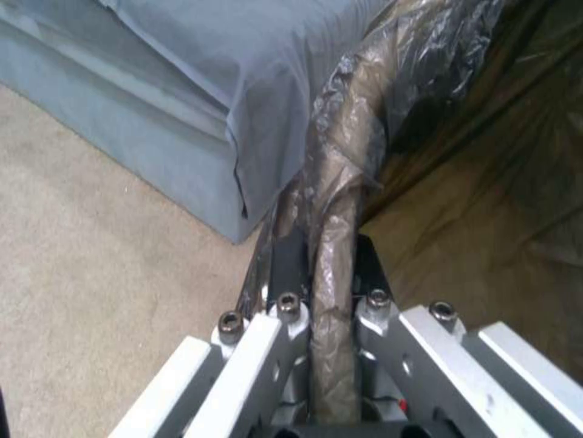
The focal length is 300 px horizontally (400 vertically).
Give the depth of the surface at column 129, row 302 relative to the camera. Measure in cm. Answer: 50.7
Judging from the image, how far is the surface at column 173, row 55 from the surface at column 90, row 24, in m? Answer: 0.197
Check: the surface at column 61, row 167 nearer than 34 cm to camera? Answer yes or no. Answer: No.
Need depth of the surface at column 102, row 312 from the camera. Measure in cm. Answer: 49.2
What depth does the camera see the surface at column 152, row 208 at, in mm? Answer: 631
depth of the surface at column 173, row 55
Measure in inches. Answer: 15.4
